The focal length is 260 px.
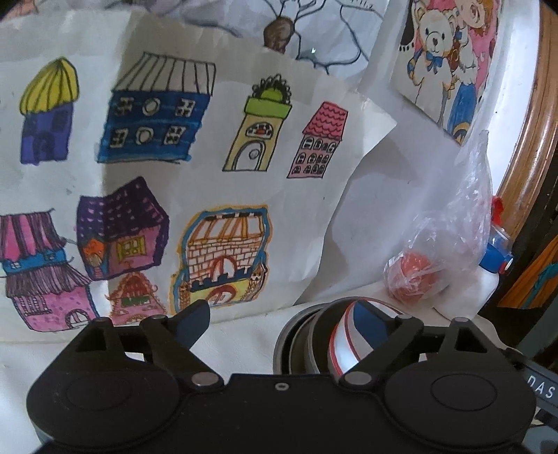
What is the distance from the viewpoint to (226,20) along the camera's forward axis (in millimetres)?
98

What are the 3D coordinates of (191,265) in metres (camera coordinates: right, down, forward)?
(-0.065, 0.018, 0.182)

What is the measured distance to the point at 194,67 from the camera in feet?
0.35

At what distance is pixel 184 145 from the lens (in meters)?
0.13

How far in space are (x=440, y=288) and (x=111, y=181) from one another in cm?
35.8

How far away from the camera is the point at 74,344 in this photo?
0.07m

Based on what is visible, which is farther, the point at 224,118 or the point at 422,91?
the point at 422,91

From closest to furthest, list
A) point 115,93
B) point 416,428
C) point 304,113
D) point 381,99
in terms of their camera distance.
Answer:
point 416,428 → point 115,93 → point 304,113 → point 381,99

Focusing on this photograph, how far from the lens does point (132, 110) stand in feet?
0.34

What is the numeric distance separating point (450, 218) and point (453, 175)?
82mm

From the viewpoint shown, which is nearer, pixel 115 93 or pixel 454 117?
pixel 115 93

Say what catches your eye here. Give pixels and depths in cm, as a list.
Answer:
- white table (237, 335): 22.4 cm
- stacked bowls (314, 341): 17.8 cm

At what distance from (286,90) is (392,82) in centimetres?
10.5

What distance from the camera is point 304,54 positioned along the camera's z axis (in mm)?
131

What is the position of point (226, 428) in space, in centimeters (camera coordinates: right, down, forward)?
(-1.1, 3.9, 4.3)

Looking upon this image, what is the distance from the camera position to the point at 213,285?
0.20m

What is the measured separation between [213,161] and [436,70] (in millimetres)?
243

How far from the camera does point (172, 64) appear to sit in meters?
0.10
